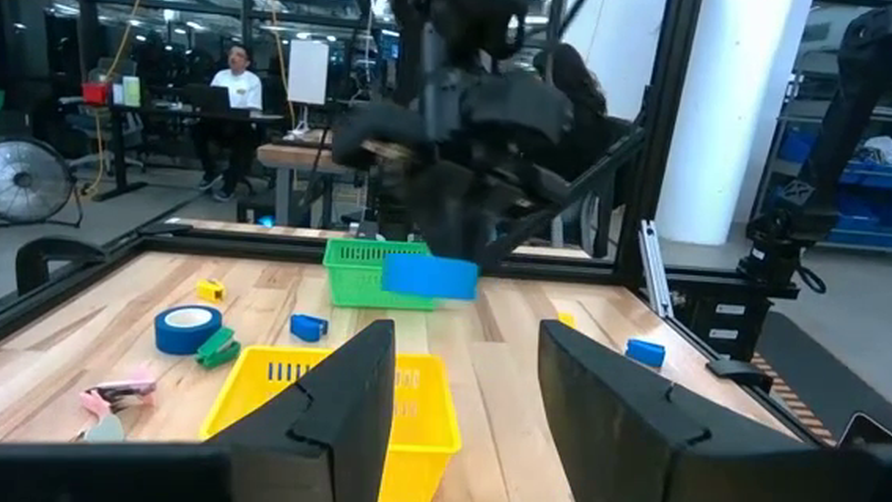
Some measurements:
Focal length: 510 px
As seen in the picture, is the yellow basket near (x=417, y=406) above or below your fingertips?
The yellow basket near (x=417, y=406) appears below the fingertips in the picture.
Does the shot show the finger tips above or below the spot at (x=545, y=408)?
In the shot, the finger tips are above the spot at (x=545, y=408).
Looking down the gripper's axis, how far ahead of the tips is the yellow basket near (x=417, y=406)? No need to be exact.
Something like 24 centimetres.
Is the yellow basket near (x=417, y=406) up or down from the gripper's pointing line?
Move the gripper down.
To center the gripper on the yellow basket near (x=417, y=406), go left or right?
Should be left.
